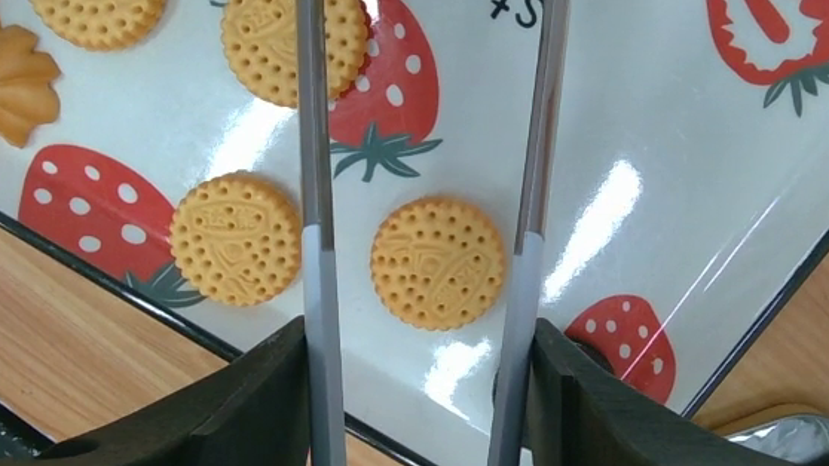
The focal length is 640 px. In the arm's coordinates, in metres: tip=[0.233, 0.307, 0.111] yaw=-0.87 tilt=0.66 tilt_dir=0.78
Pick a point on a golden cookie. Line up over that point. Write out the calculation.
Golden cookie: at (437, 253)
Where the gripper would land: (444, 259)
Gap right in the image ≈ -0.002 m
Gap up in the image ≈ 0.002 m
Image right, in the arm's axes = (cos(yaw), sin(yaw)) = (cos(-0.87), sin(-0.87)) = (0.645, -0.764)
Image up, in the arm's axes = (-sin(yaw), cos(yaw)) = (0.764, 0.645)
Move = gap right × image right + gap up × image up = -0.002 × (0.645, -0.764) + 0.002 × (0.764, 0.645) = (0.000, 0.003) m
Target = tip + move = (0.233, 0.307) + (0.000, 0.003) = (0.233, 0.310) m
Distance to move = √(0.000² + 0.003²) = 0.003 m
Lined up before the move (within 0.02 m)? 0.003 < 0.02, so yes
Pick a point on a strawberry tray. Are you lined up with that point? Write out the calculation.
Strawberry tray: at (792, 23)
Where the gripper would land: (444, 259)
Gap right in the image ≈ 0.113 m
Gap up in the image ≈ 0.080 m
Image right, in the arm's axes = (cos(yaw), sin(yaw)) = (cos(-0.87), sin(-0.87)) = (0.645, -0.764)
Image up, in the arm's axes = (-sin(yaw), cos(yaw)) = (0.764, 0.645)
Move = gap right × image right + gap up × image up = 0.113 × (0.645, -0.764) + 0.080 × (0.764, 0.645) = (0.134, -0.035) m
Target = tip + move = (0.233, 0.307) + (0.134, -0.035) = (0.367, 0.272) m
Distance to move = √(0.134² + (-0.035)²) = 0.138 m
Lined up (within 0.02 m)? 0.138 ≥ 0.02, so no
